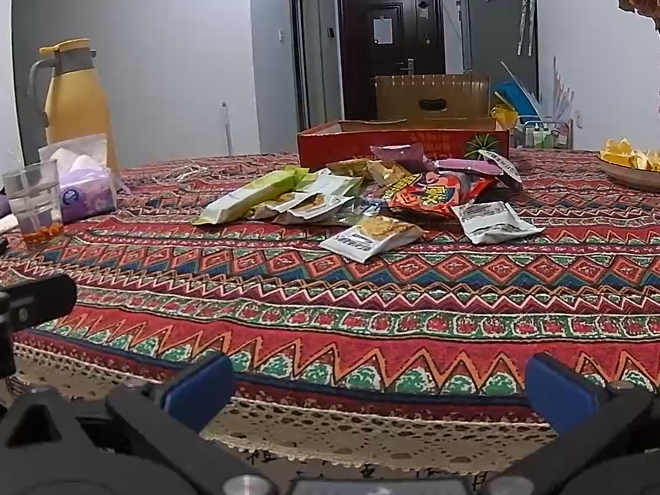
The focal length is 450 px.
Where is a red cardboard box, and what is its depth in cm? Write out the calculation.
Location: (337, 140)
Edge pixels: (298, 147), (508, 133)
Span in the image = √((508 - 298)² + (147 - 133)²) = 210 px
True span ≈ 31.9 cm
Distance = focal length × true span / span in the image = 450 × 31.9 / 210 = 68.4 cm
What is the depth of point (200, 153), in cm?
308.7
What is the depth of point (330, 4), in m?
4.366
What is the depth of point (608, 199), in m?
0.507
